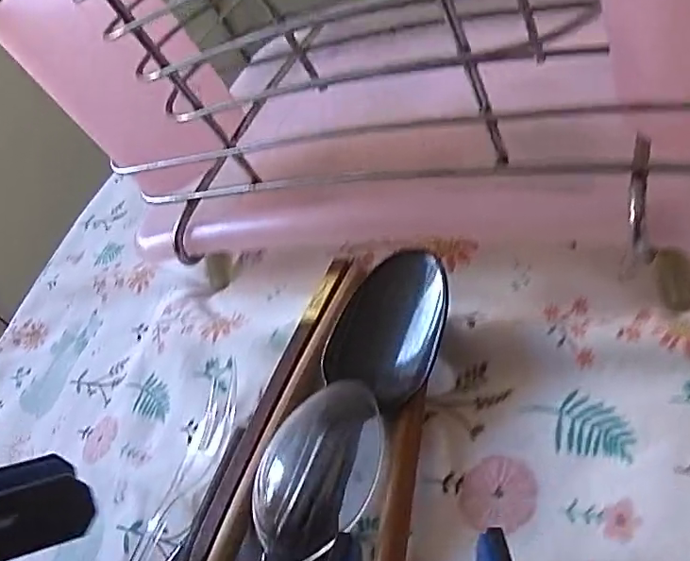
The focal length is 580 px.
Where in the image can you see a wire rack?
(389,45)

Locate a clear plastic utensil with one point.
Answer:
[200, 442]

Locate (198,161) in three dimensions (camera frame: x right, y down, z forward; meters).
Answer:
(-0.055, -0.046, 0.213)

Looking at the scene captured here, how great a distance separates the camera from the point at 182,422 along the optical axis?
0.670 ft

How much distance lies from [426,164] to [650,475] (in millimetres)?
111

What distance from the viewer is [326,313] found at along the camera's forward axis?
0.642 feet

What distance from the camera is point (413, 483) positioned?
14.2 cm

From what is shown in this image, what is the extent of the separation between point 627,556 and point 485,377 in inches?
2.61

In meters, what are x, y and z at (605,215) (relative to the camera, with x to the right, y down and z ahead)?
(0.068, -0.019, 0.143)

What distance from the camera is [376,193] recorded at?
185mm

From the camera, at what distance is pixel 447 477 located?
0.476 feet

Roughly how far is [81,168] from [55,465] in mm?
816

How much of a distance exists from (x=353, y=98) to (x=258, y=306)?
91 mm

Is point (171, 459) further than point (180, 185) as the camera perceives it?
No

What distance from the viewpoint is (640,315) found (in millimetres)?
155

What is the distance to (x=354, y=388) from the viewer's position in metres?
0.146

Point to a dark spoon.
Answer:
(394, 329)

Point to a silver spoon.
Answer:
(318, 470)

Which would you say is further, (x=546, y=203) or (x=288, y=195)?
(x=288, y=195)

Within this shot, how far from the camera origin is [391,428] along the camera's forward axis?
15.0 cm

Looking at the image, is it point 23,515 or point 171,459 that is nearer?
point 23,515
